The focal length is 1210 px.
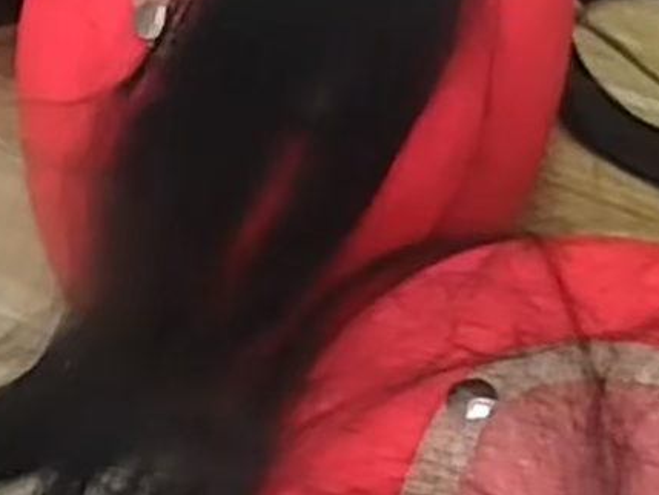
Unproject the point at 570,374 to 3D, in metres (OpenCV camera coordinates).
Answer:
(0.043, 0.023, 0.226)

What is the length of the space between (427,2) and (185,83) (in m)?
0.062

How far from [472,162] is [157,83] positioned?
0.085 meters

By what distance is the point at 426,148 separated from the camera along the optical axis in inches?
11.99

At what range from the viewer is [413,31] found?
29.7cm

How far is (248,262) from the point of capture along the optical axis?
0.297 metres

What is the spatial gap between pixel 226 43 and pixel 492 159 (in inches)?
3.19

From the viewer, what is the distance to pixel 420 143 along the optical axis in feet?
0.996

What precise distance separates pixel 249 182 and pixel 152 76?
0.114 ft

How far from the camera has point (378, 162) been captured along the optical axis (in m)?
0.300

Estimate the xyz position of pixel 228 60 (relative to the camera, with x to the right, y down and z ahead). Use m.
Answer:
(-0.024, -0.044, 0.285)

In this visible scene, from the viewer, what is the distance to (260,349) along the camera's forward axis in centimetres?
30.0

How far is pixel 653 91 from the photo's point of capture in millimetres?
435

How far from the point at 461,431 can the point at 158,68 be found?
0.113 m

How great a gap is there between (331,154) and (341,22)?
1.25 inches

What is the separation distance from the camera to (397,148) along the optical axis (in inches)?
11.84

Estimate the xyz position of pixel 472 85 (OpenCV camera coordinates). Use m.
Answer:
(0.035, -0.040, 0.306)

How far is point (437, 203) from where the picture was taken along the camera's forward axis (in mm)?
312
